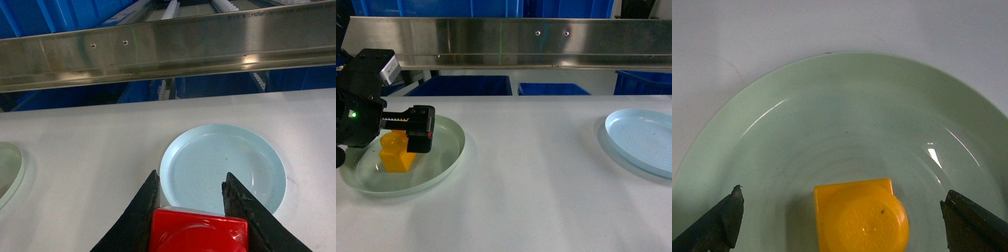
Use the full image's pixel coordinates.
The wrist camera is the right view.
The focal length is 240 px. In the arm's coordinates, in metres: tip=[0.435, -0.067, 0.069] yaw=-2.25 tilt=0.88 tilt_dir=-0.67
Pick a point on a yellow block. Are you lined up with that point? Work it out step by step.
Yellow block: at (863, 230)
Spot straight below the gripper: (840, 203)
Error right in the image ≈ 0.006 m
Error up in the image ≈ -0.011 m
Image right, in the arm's axes = (cos(yaw), sin(yaw)) = (cos(-2.25), sin(-2.25)) = (-0.628, -0.778)
Image up, in the arm's axes = (-sin(yaw), cos(yaw)) = (0.778, -0.628)
Move = error right × image right + error up × image up = 0.006 × (-0.628, -0.778) + (-0.011) × (0.778, -0.628) = (-0.012, 0.002) m
New position = tip + move = (0.435, -0.067) + (-0.012, 0.002) = (0.423, -0.065) m
Distance to move = √((-0.012)² + 0.002²) = 0.012 m
Lined up (within 0.02 m)? 0.012 < 0.02, so yes
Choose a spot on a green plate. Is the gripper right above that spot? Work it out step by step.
Green plate: at (771, 119)
Spot straight below the gripper: (840, 203)
Error right in the image ≈ -0.035 m
Error up in the image ≈ 0.049 m
Image right, in the arm's axes = (cos(yaw), sin(yaw)) = (cos(-2.25), sin(-2.25)) = (-0.628, -0.778)
Image up, in the arm's axes = (-sin(yaw), cos(yaw)) = (0.778, -0.628)
Move = error right × image right + error up × image up = -0.035 × (-0.628, -0.778) + 0.049 × (0.778, -0.628) = (0.060, -0.004) m
New position = tip + move = (0.435, -0.067) + (0.060, -0.004) = (0.495, -0.071) m
Distance to move = √(0.060² + (-0.004)²) = 0.060 m
Lined up (within 0.02 m)? 0.060 ≥ 0.02, so no
